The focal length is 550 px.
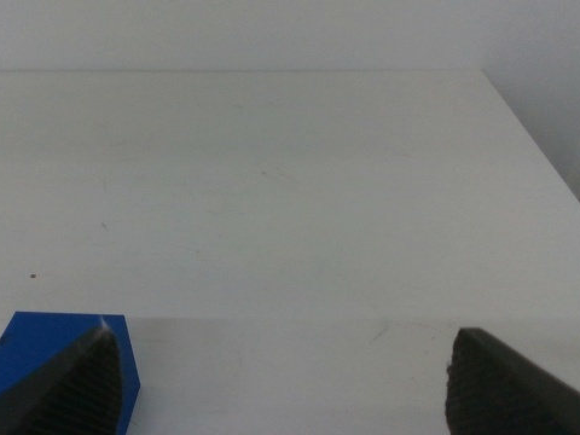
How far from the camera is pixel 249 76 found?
611 mm

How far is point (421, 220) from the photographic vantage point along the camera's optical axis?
0.398m

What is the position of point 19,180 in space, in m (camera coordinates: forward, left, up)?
(0.429, 0.217, 0.030)

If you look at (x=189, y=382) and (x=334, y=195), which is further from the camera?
(x=334, y=195)

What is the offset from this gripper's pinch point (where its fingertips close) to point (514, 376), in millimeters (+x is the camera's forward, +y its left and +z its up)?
(-24, -38, 5)

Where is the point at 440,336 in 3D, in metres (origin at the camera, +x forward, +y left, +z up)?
(0.310, -0.083, -0.066)

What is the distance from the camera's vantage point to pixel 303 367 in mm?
289

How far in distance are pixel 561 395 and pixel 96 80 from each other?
1.944 ft

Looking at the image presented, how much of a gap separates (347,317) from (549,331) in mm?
110

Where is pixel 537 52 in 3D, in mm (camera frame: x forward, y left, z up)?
(624, -272, 182)

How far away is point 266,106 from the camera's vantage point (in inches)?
21.61

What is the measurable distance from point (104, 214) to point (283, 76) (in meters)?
0.297

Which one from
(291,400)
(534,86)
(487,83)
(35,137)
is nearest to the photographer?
(291,400)

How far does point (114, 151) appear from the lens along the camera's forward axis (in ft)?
1.542

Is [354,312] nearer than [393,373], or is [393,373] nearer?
[393,373]

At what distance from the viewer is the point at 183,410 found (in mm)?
266

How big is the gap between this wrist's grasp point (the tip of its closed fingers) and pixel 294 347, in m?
0.186

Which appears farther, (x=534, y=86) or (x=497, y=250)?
(x=534, y=86)

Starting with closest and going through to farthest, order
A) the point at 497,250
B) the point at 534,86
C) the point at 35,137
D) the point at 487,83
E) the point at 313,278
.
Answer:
the point at 313,278 → the point at 497,250 → the point at 35,137 → the point at 487,83 → the point at 534,86

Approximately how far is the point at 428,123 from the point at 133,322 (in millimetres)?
341

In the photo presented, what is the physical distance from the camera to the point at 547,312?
326 mm

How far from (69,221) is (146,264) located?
0.079 meters

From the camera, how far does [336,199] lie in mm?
418

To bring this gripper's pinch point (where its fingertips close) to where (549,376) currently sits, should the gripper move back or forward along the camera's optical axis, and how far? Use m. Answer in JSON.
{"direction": "back", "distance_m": 0.022}

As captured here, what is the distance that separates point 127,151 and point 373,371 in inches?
11.57

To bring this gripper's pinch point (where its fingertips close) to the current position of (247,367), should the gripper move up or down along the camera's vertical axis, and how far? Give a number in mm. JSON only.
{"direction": "down", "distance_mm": 48}

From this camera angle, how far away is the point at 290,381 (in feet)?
0.925
